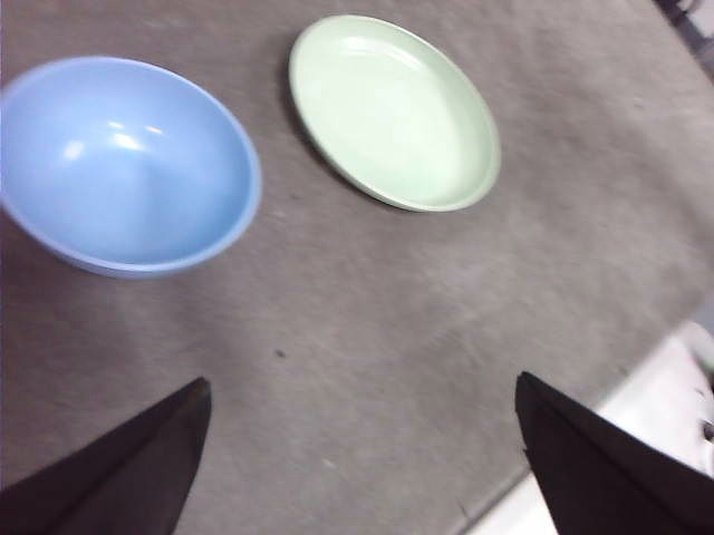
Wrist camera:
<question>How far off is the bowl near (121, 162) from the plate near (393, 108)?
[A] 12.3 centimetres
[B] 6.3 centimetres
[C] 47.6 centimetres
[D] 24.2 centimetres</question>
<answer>[D] 24.2 centimetres</answer>
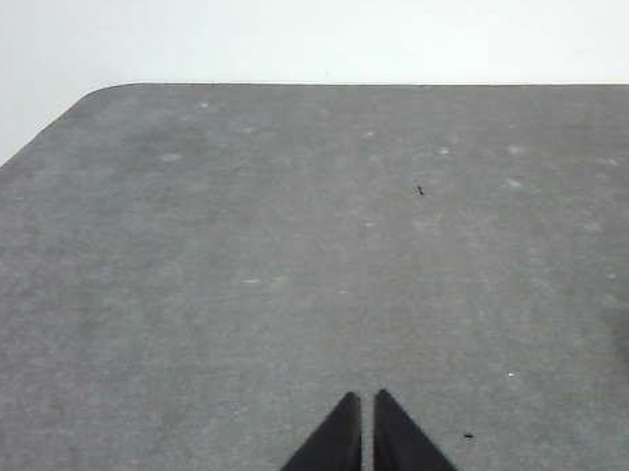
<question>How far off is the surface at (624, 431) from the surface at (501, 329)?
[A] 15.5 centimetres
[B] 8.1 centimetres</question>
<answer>[B] 8.1 centimetres</answer>
